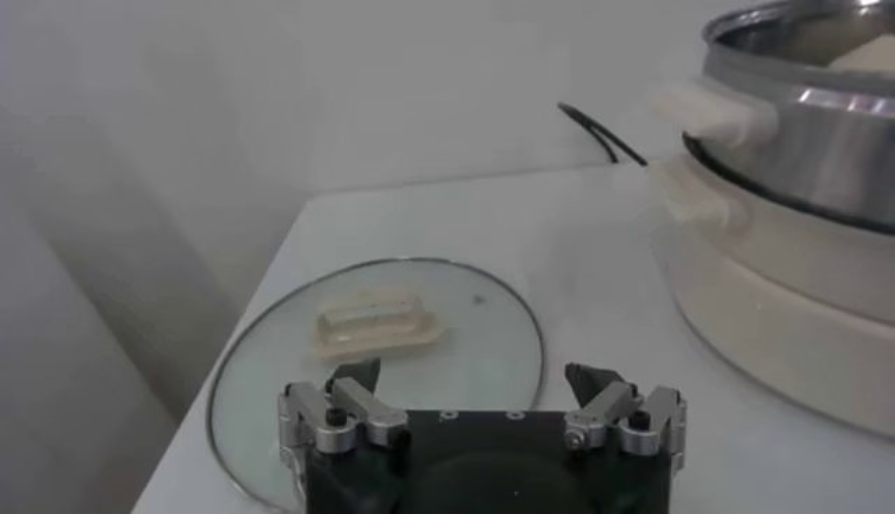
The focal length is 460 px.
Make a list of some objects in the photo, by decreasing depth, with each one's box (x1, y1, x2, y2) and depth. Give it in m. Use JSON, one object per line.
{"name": "black power cord", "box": [558, 102, 647, 168], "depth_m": 0.527}
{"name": "glass pot lid", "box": [206, 258, 543, 511], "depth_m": 0.412}
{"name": "cream electric cooker", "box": [649, 0, 895, 436], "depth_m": 0.278}
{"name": "stainless steel steamer pot", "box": [670, 0, 895, 233], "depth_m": 0.264}

